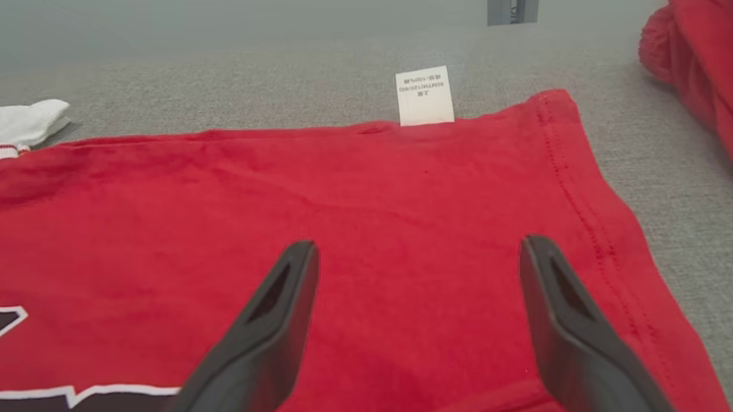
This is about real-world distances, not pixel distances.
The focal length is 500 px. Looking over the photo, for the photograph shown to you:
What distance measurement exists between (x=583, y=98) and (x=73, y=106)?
303 millimetres

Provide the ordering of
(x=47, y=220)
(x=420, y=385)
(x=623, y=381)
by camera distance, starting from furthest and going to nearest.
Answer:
1. (x=47, y=220)
2. (x=420, y=385)
3. (x=623, y=381)

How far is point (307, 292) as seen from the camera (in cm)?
9.9

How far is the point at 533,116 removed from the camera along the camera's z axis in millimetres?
220

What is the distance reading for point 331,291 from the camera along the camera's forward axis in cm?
17.1

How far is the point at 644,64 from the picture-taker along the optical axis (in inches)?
10.37

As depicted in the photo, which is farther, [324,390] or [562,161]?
[562,161]

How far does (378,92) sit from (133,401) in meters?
0.20

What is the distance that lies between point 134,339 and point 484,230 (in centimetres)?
12.3

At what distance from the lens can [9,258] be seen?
203 mm

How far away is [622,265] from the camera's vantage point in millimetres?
161

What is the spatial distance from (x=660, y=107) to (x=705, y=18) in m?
0.04

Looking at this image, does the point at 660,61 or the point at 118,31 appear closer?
the point at 660,61

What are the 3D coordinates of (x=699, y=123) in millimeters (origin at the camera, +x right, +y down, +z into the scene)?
(162, -40, 230)

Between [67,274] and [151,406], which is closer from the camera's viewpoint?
[151,406]

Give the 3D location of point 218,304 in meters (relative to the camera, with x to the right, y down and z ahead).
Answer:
(-0.049, 0.033, 0.172)

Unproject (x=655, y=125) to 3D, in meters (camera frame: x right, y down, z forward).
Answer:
(0.139, -0.039, 0.231)

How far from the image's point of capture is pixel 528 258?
0.327ft

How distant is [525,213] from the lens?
0.19 meters

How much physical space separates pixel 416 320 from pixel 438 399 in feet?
0.09

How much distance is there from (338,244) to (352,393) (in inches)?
2.33

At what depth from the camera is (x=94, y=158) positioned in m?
0.24

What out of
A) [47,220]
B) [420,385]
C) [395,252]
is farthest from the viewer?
[47,220]
